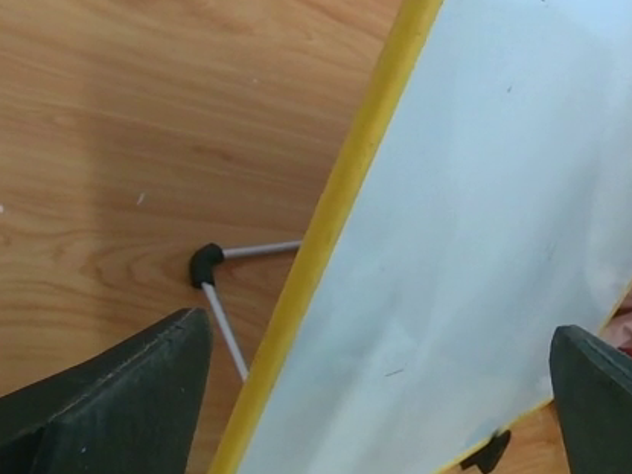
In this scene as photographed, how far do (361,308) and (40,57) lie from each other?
0.21m

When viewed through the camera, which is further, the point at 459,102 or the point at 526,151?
the point at 526,151

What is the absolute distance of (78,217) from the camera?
11.65 inches

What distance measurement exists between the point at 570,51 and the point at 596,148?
0.224ft

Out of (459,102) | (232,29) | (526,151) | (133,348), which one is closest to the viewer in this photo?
(133,348)

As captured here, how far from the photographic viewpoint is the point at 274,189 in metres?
0.39

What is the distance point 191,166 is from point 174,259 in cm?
5.5

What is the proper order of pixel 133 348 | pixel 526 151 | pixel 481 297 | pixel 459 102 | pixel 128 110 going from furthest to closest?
1. pixel 128 110
2. pixel 481 297
3. pixel 526 151
4. pixel 459 102
5. pixel 133 348

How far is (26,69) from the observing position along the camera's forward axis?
305 mm

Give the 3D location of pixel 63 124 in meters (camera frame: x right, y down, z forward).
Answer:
(-0.112, -0.050, 0.307)

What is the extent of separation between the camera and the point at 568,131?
0.21 m

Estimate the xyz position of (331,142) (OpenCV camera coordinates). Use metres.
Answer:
(0.011, -0.062, 0.437)

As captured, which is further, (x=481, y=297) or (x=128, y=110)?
(x=128, y=110)

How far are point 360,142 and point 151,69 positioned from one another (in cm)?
24.2

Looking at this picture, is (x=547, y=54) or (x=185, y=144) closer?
(x=547, y=54)

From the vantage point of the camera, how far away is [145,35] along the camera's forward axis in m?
0.36

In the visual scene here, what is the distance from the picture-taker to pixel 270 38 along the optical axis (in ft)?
1.42

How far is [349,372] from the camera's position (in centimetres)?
20.0

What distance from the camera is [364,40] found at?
20.23 inches

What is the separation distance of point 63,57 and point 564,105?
23.4 centimetres

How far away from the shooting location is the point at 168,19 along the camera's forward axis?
0.38 meters

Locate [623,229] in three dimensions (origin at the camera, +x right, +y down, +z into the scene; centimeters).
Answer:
(16.1, -0.4, 33.0)

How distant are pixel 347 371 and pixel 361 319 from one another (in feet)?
0.07
